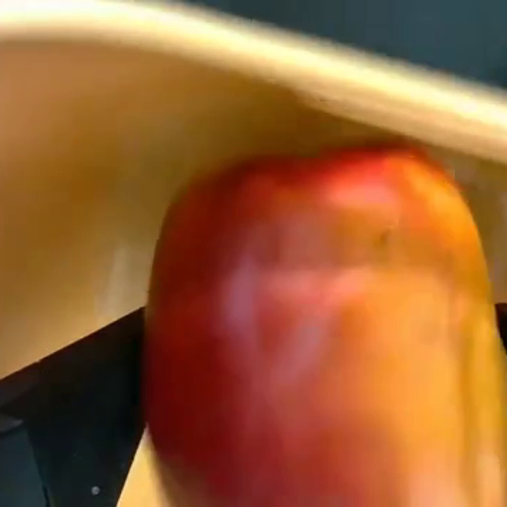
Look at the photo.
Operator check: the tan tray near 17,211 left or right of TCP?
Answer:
Going by the photo, left.
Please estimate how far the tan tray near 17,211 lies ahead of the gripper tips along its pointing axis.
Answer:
About 1.7 centimeters, forward only.
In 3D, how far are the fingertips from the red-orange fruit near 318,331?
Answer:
The gap is 4.1 centimeters.
